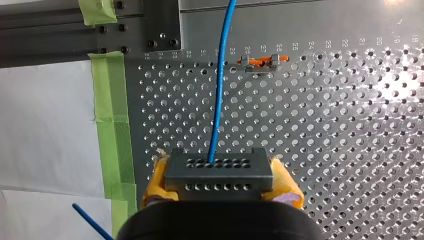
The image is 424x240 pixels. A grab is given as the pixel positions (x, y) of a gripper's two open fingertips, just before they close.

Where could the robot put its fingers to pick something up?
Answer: [[263, 45], [263, 79]]

